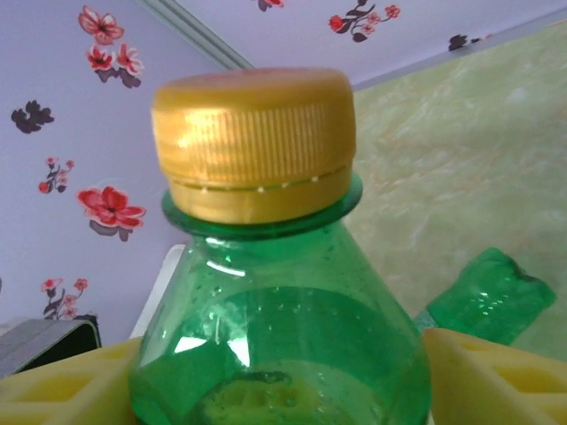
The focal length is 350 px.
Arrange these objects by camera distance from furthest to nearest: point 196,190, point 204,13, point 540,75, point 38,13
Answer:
point 204,13
point 38,13
point 540,75
point 196,190

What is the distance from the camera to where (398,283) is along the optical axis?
0.368m

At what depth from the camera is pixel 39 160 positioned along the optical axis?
0.574 m

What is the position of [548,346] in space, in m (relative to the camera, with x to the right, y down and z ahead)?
(0.192, 0.097, 0.248)

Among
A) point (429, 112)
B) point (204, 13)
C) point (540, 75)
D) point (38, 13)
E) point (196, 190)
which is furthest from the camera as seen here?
point (204, 13)

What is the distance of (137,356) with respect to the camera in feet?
0.256

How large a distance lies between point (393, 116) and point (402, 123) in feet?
0.087

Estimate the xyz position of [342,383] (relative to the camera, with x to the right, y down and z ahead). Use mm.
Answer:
(11, 33, 67)

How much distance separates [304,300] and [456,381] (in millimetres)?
38

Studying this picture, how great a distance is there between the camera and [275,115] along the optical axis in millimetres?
59

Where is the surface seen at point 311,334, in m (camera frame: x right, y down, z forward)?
(0.005, 0.023, 0.066)

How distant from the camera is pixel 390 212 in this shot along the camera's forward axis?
1.380 ft

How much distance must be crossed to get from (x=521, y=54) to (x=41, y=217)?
719 mm

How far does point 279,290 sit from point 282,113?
3.2 cm

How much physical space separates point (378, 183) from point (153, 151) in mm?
437

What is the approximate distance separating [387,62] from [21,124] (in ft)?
1.968

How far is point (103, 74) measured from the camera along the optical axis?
617mm

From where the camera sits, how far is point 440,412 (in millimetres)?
81

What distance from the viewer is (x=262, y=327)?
0.066 m

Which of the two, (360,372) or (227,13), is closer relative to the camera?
(360,372)

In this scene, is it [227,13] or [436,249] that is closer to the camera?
[436,249]

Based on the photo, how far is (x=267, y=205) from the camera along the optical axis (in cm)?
6.2

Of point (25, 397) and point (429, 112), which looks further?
point (429, 112)
